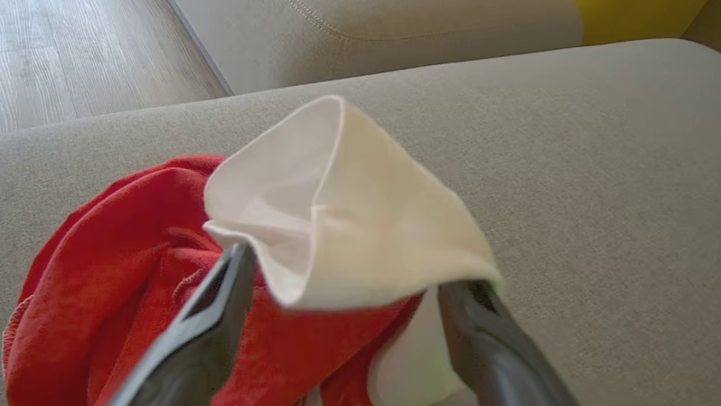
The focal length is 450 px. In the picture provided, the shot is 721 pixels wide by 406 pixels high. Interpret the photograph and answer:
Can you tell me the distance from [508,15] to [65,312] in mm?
618

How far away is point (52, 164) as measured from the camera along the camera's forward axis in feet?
0.98

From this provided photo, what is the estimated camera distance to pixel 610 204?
360mm

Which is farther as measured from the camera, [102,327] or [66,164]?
[66,164]

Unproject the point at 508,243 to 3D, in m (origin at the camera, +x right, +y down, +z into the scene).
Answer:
(0.100, 0.028, 0.313)

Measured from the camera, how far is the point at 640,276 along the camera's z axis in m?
0.32

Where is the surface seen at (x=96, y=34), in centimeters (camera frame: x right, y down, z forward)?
(-57.8, -36.7, 93.1)

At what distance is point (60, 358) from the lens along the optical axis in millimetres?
180

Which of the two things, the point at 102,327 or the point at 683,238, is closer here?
the point at 102,327

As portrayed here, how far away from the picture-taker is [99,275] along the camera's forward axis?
7.38 inches

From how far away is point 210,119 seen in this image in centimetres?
34.9

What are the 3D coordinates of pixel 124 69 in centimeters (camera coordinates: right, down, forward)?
(-48.2, -27.2, 87.7)

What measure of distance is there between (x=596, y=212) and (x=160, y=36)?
956 mm

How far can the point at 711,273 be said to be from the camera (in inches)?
13.07

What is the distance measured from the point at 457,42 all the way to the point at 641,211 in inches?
12.47

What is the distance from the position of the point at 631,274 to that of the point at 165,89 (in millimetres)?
841

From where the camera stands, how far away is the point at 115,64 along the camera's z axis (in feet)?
2.89

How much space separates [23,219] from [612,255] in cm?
39.0

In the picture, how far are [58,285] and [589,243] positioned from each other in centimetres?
32.3

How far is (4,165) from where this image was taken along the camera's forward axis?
0.29 m
